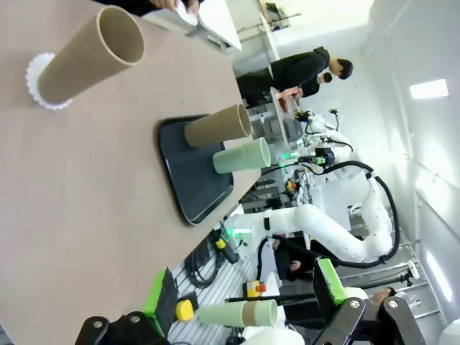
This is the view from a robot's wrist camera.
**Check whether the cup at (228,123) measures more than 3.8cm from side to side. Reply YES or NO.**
YES

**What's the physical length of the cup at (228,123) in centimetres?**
16.8cm

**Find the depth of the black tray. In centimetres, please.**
68.9cm

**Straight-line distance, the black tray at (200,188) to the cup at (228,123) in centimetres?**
19.1cm

